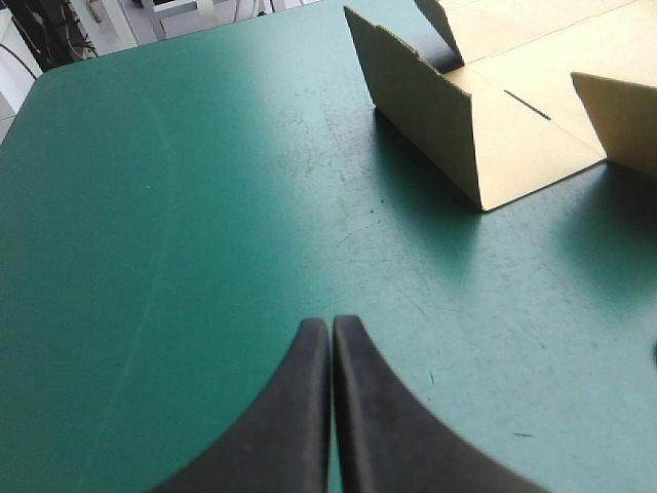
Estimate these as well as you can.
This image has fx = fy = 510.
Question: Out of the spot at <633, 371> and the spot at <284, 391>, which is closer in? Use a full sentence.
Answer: Checking the spot at <633, 371> against the spot at <284, 391>, the one with less depth is the spot at <284, 391>.

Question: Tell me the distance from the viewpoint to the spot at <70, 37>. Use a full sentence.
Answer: The camera's distance to the spot at <70, 37> comes out to 214.6cm.

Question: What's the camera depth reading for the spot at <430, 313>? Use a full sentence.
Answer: By my estimate, the spot at <430, 313> is 30.8cm from the camera.

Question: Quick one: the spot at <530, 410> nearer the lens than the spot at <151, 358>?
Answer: yes

